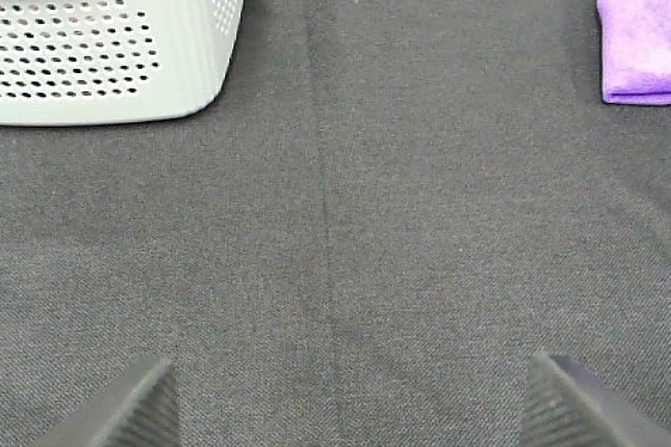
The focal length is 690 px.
- For this image, determine the depth of the basket @ column 118, row 40. Measure in cm.
- around 41.5 cm
- Would you say the basket @ column 118, row 40 is left or right of the gripper?
- left
